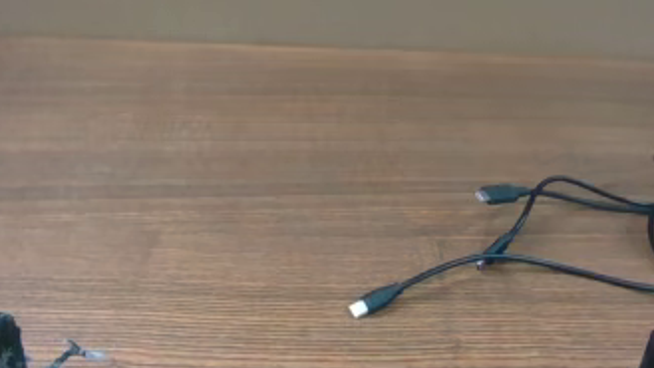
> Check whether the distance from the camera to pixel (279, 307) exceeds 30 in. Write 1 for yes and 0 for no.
0
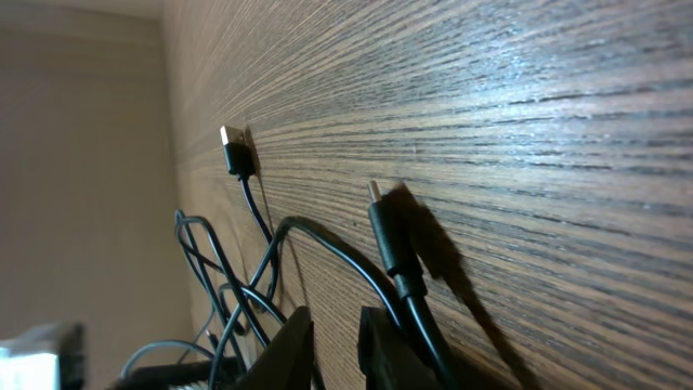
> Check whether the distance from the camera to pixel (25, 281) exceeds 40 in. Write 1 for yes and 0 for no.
0
